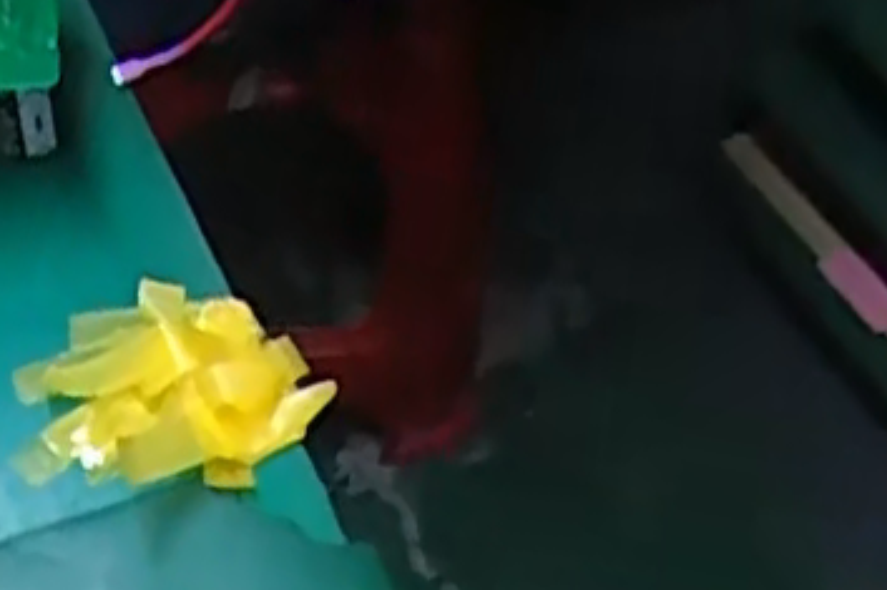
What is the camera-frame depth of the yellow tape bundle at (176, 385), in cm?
48.3
